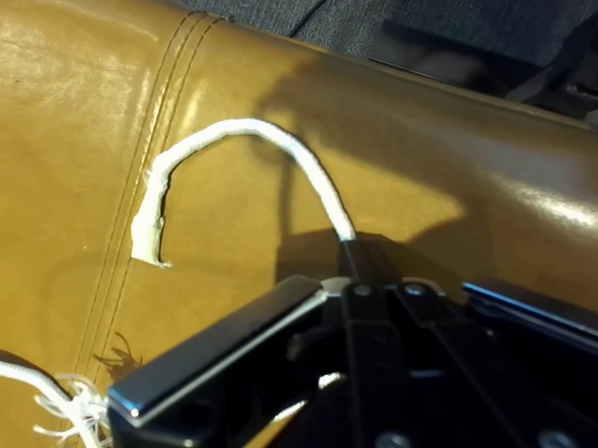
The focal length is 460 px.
**camera distance: the spot at column 522, row 275 less than the spot at column 14, row 52? True or false?**
True.

**camera distance: the tan bench seen at column 12, row 236 less than the spot at column 251, row 73? True or false?**
False.

**camera distance: the spot at column 513, row 22 less than the spot at column 229, row 343? True or false?**
False.

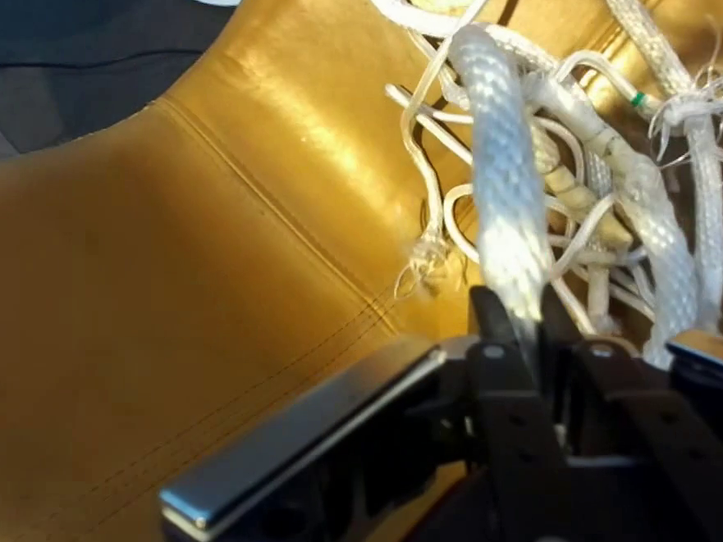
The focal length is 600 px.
**camera distance: the spot at column 643, row 293 less than the spot at column 592, row 390? True or false?**
False.

**camera distance: the spot at column 690, row 138 less than the spot at column 128, row 13? True or false?**
True.

**camera distance: the golden-brown chair seen at column 93, row 298 less than the spot at column 112, row 134? True or false?**
True.

